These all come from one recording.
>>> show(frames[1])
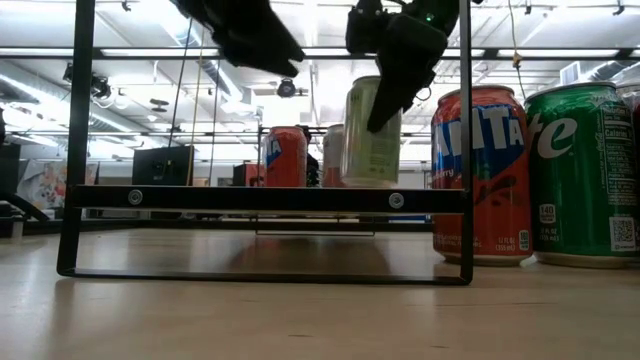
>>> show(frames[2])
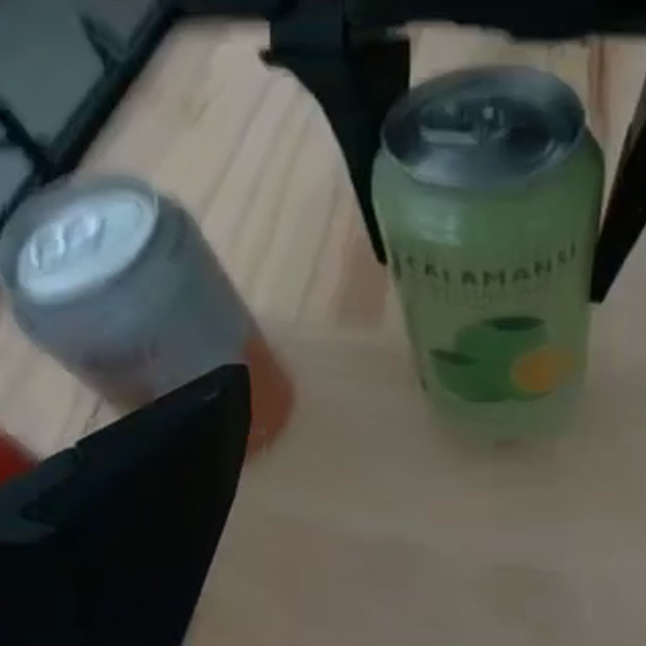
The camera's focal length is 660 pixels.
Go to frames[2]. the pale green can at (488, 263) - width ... 5.9 cm
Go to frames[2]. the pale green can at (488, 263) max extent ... 11.3 cm
